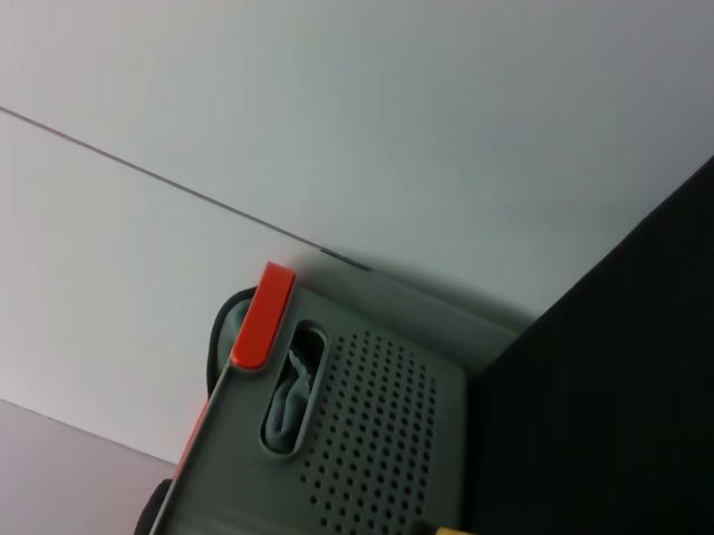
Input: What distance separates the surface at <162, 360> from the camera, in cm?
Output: 70.6 cm
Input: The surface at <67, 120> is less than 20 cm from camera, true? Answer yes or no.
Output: no
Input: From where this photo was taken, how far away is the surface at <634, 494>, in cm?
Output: 32.4 cm
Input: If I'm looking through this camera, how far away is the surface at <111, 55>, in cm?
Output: 49.5 cm
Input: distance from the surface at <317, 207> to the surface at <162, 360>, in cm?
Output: 27.2 cm
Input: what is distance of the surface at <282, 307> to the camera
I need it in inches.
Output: 20.1 in
